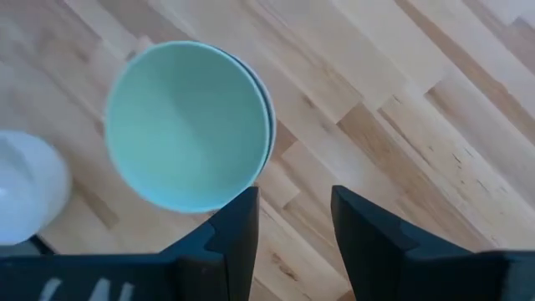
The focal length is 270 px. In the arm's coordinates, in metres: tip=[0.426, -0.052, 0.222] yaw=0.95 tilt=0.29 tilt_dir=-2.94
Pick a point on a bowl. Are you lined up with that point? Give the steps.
Bowl: pixel (188, 136)
Where the gripper would land: (322, 136)
Gap right in the picture: about -0.136 m
Gap up in the picture: about 0.004 m
Picture right, in the arm's axes = (cos(yaw), sin(yaw)) = (cos(0.95), sin(0.95)) = (0.582, 0.813)
Picture up, in the arm's axes = (-sin(yaw), cos(yaw)) = (-0.813, 0.582)
Move = gap right * picture right + gap up * picture up = -0.136 * (0.582, 0.813) + 0.004 * (-0.813, 0.582) = (-0.082, -0.108) m
Target = tip + move = (0.426, -0.052) + (-0.082, -0.108) = (0.344, -0.160) m
Length of the move = sqrt((-0.082)^2 + (-0.108)^2) = 0.136 m
Lined up (within 0.02 m)? 0.136 >= 0.02, so no
